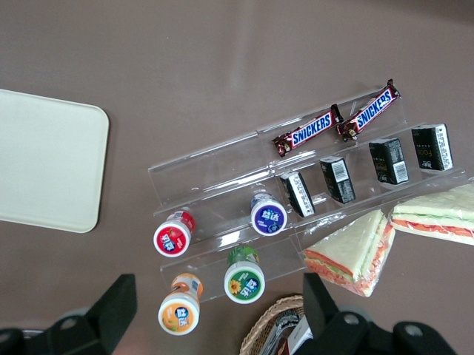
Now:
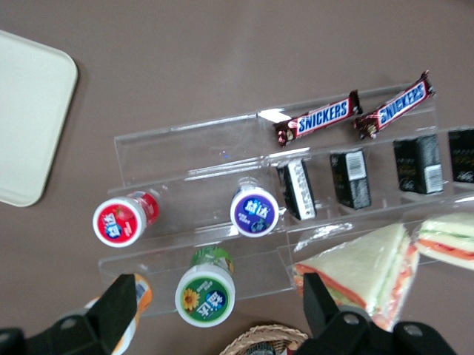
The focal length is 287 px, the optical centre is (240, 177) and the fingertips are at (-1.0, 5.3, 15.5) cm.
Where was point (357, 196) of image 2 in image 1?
[344, 193]
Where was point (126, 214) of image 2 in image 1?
[176, 233]
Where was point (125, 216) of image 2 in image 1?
[176, 234]
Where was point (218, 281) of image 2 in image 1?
[252, 272]
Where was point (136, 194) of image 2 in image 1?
[177, 214]
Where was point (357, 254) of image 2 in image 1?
[346, 239]
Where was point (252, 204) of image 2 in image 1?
[267, 213]
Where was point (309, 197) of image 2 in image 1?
[308, 199]
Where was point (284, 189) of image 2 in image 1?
[288, 195]
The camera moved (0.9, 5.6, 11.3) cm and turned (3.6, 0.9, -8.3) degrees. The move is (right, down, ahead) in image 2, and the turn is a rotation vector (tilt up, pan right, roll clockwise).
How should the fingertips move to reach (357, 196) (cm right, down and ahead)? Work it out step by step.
Same point in image 1: (344, 193)
Lens distortion: small
With the camera's turn undone = (344, 193) rotated by (-3.6, -0.9, 8.3) degrees = (335, 226)
Parallax in y = 226 - 196 = 30 px
Pixels from centre = 226 - 177 = 49 px
Depth = (focal length * move down - pixels from centre * move ahead) / parallax = (287 * 5.6 - 49 * 11.3) / 30 = (1607.2 - 553.7) / 30 = 1053.5 / 30 = 35.1 cm
Right of the camera = (x - centre x) * depth / focal length = (357 - 240) * 35.1 / 287 = 14.3 cm
Down from the camera = (y - centre y) * depth / focal length = (196 - 177) * 35.1 / 287 = 2.3 cm
From the fingertips = (right, down, depth) - fingertips = (14.3, 2.3, 35.1) - (-1.0, 5.3, 15.5) = (15.3, -3.0, 19.6) cm
Would closing now pinch that exact spot? no
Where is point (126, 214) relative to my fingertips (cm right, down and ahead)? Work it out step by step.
Same point in image 1: (176, 233)
Lens distortion: small
With the camera's turn undone = (176, 233) rotated by (-3.6, -0.9, 8.3) degrees = (162, 242)
Parallax in x = 162 - 126 = 36 px
Pixels from centre = 162 - 240 = -78 px
Depth = (focal length * move right - pixels from centre * move ahead) / parallax = (287 * 0.9 - (-78) * 11.3) / 36 = (258.3 - (-881.4)) / 36 = 1139.7 / 36 = 31.7 cm
Right of the camera = (x - centre x) * depth / focal length = (126 - 240) * 31.7 / 287 = -12.6 cm
Down from the camera = (y - centre y) * depth / focal length = (214 - 177) * 31.7 / 287 = 4.1 cm
From the fingertips = (right, down, depth) - fingertips = (-12.6, 4.1, 31.7) - (-1.0, 5.3, 15.5) = (-11.6, -1.2, 16.2) cm
Would closing now pinch that exact spot? no
